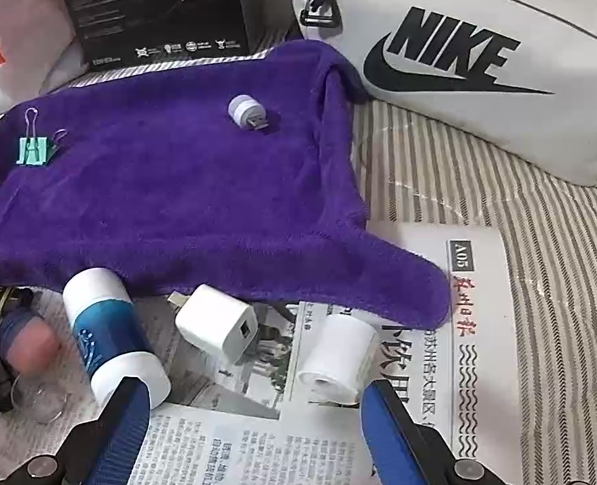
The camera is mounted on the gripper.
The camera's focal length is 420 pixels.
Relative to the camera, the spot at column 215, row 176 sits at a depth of 0.281 meters.
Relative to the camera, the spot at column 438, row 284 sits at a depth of 0.193 meters.
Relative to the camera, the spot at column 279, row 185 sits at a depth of 0.269 meters.
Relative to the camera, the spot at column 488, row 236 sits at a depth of 0.226 meters.
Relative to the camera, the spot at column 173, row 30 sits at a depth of 0.404 meters.
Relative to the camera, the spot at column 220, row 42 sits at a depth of 0.412 meters.
